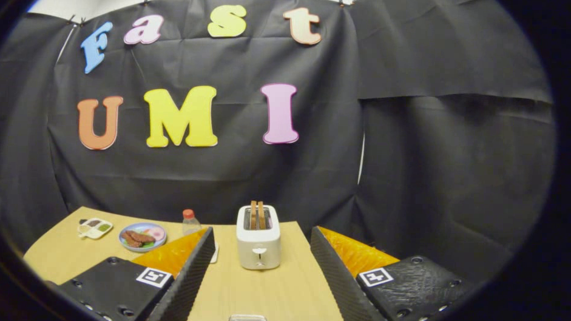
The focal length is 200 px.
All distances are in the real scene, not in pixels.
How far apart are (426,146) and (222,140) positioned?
0.85m

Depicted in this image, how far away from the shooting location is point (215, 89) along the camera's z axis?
31.43 inches

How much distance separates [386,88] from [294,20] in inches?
25.44

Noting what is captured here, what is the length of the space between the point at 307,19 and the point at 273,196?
1.13m

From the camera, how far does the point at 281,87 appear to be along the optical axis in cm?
85.3

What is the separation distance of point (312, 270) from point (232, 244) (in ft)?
1.01

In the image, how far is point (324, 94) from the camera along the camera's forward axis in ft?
2.95

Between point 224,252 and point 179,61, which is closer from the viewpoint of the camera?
point 224,252

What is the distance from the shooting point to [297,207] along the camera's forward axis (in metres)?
0.99

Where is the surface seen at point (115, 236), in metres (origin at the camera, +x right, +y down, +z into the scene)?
(-0.684, 0.393, 0.509)

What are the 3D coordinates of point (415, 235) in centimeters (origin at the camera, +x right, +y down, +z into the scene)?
(52.4, 35.4, 58.7)

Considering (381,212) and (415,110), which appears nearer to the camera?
(415,110)

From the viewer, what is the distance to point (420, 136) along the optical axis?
59.1 centimetres

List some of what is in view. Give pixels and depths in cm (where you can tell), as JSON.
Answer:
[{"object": "white divided dish", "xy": [95, 227]}, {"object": "white toaster", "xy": [258, 237], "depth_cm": 47.9}, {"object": "wooden table", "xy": [290, 295]}, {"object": "round plate", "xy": [141, 235], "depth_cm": 54.6}, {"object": "small bottle", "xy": [189, 222], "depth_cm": 48.1}]

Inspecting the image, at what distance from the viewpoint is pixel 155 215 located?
807 mm

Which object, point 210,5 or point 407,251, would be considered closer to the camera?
point 407,251

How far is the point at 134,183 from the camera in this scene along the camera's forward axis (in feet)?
2.49

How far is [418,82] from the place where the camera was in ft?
1.76
